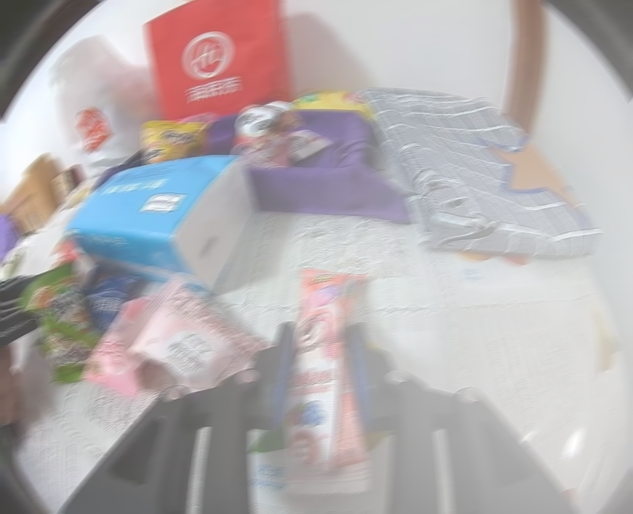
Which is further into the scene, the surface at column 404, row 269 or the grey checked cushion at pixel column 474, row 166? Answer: The grey checked cushion at pixel column 474, row 166.
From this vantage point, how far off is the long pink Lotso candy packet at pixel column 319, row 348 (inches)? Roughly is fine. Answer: 4 in.
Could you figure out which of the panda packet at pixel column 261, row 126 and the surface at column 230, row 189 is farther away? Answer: The panda packet at pixel column 261, row 126.
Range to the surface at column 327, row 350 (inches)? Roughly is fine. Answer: 4 in.
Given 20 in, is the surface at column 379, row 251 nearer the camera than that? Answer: Yes.
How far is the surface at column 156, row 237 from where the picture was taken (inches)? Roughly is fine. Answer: 4 in.
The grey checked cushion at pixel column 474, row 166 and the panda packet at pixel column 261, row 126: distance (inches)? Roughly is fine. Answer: 9 in.
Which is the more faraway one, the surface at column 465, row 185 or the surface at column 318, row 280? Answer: The surface at column 465, row 185.
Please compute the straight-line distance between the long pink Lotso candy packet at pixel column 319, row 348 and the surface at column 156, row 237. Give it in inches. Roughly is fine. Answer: 4 in.
